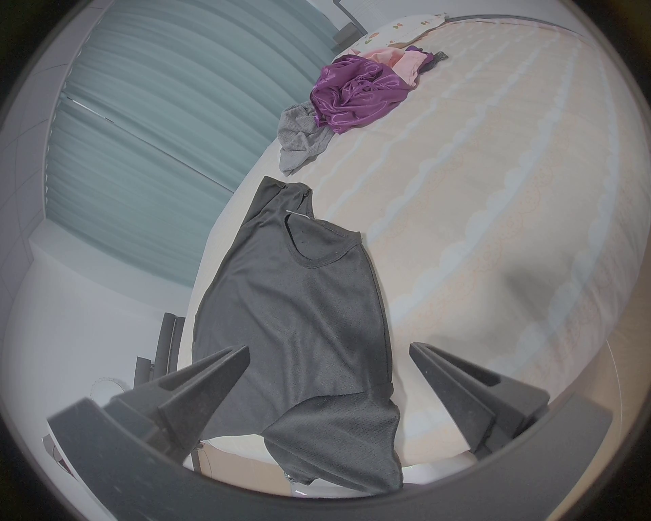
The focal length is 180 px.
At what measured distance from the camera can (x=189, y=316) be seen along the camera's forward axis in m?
0.752

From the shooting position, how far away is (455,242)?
113 mm

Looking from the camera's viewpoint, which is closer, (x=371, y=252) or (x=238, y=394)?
(x=371, y=252)

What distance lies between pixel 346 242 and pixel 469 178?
0.433 feet

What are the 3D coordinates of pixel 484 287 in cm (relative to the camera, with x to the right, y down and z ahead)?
(10.3, 1.8, 8.9)

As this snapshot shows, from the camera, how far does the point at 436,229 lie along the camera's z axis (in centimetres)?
12.7

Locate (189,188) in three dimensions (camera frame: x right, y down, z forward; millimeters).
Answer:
(-1306, -687, 1350)

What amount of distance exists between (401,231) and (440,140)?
120 mm

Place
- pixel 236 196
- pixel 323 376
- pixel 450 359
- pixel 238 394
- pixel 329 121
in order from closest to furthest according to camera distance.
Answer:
1. pixel 450 359
2. pixel 323 376
3. pixel 238 394
4. pixel 329 121
5. pixel 236 196

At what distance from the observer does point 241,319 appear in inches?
11.18

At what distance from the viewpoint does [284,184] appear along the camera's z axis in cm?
38.2

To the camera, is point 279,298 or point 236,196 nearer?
point 279,298

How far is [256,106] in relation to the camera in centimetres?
107.1

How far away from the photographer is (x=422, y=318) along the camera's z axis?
0.112 meters

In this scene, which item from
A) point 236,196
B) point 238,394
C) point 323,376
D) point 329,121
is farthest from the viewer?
point 236,196

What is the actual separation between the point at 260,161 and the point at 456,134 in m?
1.053

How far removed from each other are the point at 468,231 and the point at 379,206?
3.69 inches

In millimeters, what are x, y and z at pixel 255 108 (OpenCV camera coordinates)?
(-560, -1220, 1075)

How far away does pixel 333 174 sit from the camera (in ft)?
0.878

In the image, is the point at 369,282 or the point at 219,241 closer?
the point at 369,282

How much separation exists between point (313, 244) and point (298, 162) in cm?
24.3

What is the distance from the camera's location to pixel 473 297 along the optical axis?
93 millimetres
